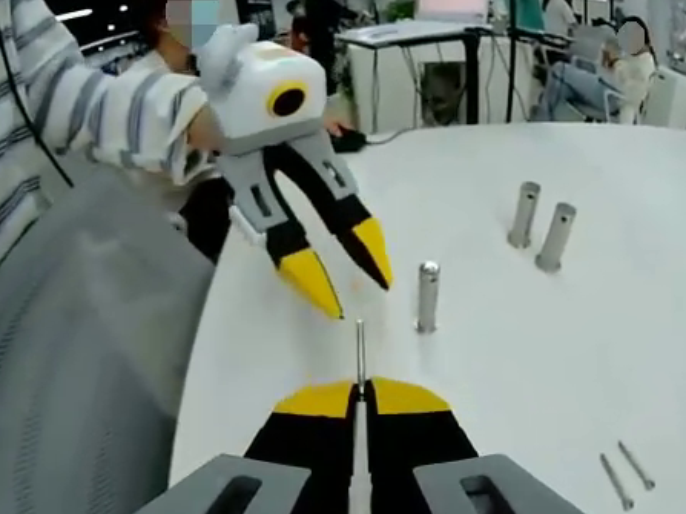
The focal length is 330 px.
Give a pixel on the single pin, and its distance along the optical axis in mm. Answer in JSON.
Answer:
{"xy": [427, 296], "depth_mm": 212}

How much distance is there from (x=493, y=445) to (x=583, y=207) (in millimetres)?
302

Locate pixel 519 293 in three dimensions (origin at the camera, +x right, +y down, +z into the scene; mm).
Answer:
(149, 33, 247)

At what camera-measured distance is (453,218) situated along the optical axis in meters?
0.333

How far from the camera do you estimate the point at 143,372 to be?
0.736 ft

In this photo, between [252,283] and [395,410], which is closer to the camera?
[395,410]

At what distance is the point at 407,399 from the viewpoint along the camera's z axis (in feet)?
0.305

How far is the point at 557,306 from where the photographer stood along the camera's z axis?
228 millimetres

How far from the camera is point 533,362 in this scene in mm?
199

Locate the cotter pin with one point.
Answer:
(359, 350)

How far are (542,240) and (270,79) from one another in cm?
28.8

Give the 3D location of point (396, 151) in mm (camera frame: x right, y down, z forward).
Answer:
(82, -161, 473)

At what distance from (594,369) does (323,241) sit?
281mm

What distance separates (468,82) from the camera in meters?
0.721

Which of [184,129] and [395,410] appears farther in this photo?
[184,129]

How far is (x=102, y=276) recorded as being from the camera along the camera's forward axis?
21.9 centimetres

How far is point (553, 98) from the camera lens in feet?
5.108

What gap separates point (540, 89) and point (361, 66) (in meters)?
1.263

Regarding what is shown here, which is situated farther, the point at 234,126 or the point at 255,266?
the point at 255,266
